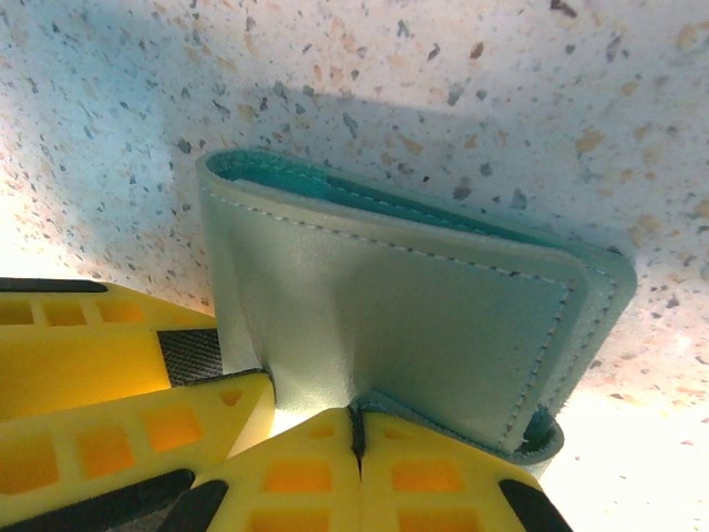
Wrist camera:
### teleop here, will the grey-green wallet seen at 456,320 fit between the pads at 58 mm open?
Yes.

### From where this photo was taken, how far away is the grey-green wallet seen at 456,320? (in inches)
~2.8 in.

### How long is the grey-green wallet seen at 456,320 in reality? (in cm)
~7.7 cm.

